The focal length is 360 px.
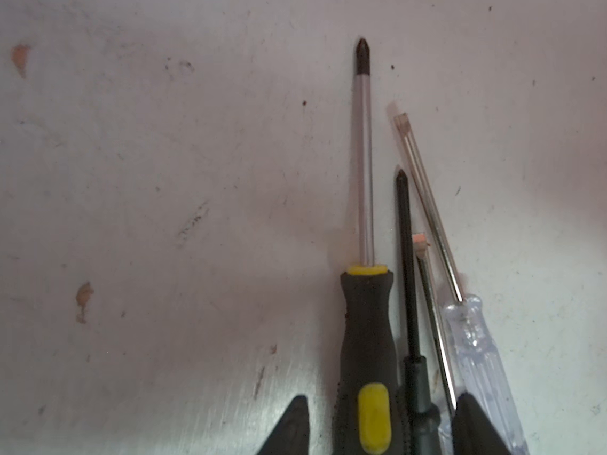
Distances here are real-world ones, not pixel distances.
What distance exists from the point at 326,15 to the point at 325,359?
11.4 centimetres

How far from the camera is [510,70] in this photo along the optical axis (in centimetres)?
13.5

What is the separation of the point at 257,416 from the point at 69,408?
5.3 centimetres

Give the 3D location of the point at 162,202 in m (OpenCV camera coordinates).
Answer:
(-0.041, -0.007, 0.121)

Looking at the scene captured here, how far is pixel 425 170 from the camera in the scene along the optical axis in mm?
133

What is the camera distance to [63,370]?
12.1 cm

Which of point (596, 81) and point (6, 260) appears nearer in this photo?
point (6, 260)

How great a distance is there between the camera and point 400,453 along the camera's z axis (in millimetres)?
113

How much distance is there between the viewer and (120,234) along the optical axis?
12.0 centimetres

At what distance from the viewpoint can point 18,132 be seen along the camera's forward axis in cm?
11.5

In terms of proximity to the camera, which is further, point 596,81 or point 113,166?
point 596,81

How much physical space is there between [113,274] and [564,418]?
193 millimetres

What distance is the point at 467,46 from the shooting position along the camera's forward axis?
0.132m

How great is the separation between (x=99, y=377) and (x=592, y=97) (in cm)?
21.7

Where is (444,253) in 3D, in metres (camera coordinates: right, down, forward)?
(0.056, 0.010, 0.132)

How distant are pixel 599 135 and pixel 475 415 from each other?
14.4 centimetres

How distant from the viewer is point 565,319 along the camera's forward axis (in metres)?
0.147

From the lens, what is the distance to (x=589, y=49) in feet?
0.460

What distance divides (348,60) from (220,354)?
10.3cm

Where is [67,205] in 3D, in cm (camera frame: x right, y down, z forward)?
(-6.4, -0.6, 11.8)
